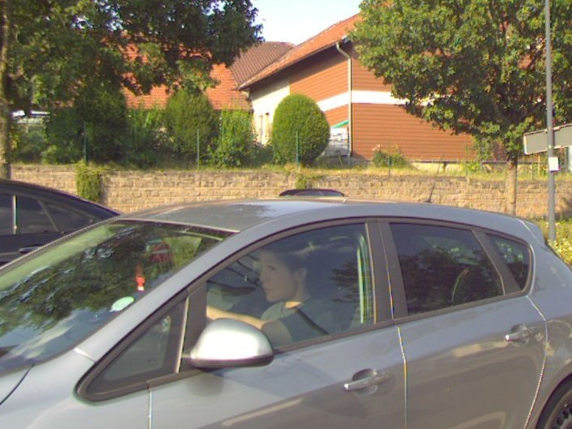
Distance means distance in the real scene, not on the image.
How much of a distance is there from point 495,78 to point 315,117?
10.1 metres

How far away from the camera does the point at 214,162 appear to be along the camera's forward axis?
2647 cm

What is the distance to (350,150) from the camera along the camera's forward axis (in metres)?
30.2

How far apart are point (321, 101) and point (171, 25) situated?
2304cm

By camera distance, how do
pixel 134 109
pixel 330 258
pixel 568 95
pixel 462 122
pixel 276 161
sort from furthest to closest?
1. pixel 276 161
2. pixel 134 109
3. pixel 462 122
4. pixel 568 95
5. pixel 330 258

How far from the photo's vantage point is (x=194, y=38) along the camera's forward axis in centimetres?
1096

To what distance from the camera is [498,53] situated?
648 inches

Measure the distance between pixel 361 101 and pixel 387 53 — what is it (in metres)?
13.0

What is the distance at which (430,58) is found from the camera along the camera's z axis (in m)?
16.8

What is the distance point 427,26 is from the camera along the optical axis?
15989 mm

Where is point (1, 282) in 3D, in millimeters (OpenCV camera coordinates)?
(-1214, 282, 3541)

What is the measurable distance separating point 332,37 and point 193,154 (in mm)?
8558

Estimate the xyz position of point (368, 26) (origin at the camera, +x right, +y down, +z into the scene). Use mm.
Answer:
(1840, -4013, 17402)

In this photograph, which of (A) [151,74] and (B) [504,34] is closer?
(A) [151,74]

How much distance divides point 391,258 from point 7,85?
8.66 meters

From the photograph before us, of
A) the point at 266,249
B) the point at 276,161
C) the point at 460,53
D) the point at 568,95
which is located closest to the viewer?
the point at 266,249

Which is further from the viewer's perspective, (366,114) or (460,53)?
(366,114)

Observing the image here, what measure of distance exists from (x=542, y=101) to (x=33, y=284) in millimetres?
16601

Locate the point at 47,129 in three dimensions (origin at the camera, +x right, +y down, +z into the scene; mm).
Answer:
(-7167, -2513, 24736)

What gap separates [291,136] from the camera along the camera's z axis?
1054 inches

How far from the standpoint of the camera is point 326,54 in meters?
32.6

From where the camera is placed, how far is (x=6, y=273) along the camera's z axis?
143 inches
